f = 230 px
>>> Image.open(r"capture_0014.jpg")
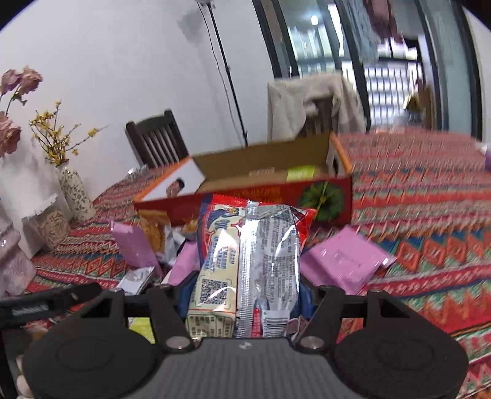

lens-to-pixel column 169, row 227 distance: 10.3 in
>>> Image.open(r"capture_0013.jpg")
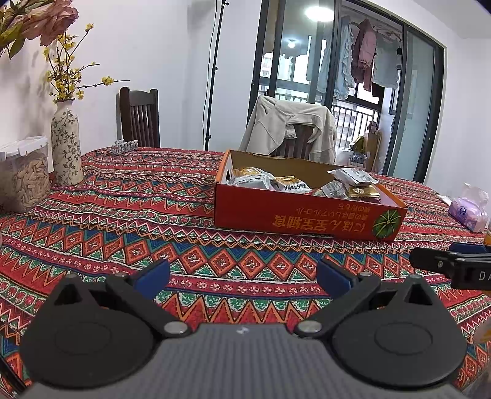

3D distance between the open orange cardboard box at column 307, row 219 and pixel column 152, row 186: 12.3 in
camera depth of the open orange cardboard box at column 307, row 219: 13.0 in
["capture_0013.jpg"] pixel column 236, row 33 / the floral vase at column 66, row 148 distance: 71.2 in
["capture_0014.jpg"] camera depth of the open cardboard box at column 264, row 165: 19.3 in
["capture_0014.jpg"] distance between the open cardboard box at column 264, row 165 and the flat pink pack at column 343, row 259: 13.2 in
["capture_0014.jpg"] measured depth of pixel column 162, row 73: 44.7 in
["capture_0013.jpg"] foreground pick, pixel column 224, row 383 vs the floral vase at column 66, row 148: pixel column 224, row 383
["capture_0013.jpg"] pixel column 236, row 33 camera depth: 61.3 in
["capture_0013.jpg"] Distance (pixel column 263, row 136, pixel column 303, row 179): 31.6 in
